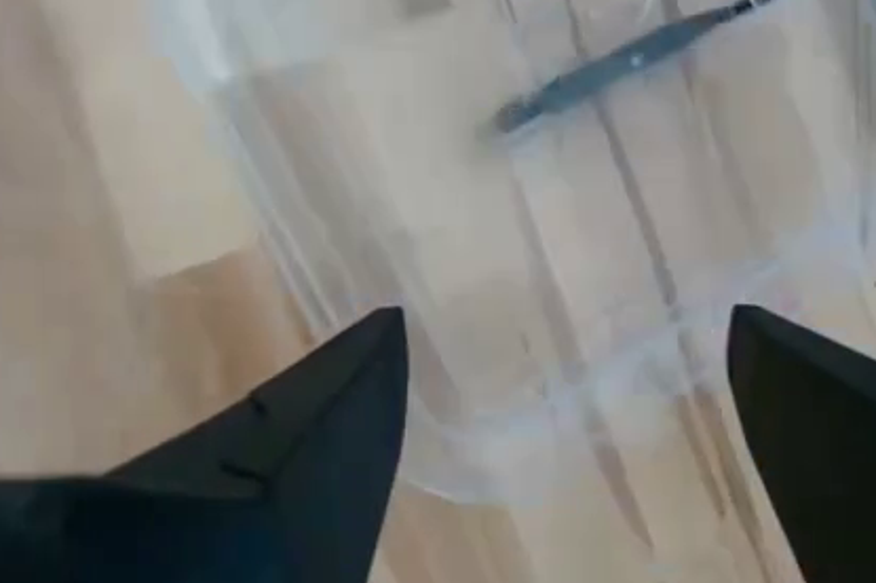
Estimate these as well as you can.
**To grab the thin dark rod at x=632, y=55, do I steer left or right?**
right

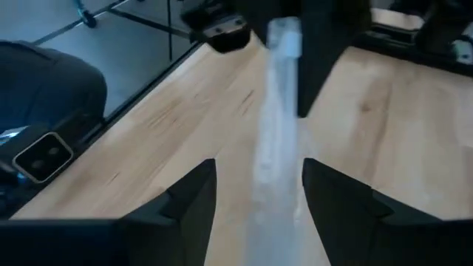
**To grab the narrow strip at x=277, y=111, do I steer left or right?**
right

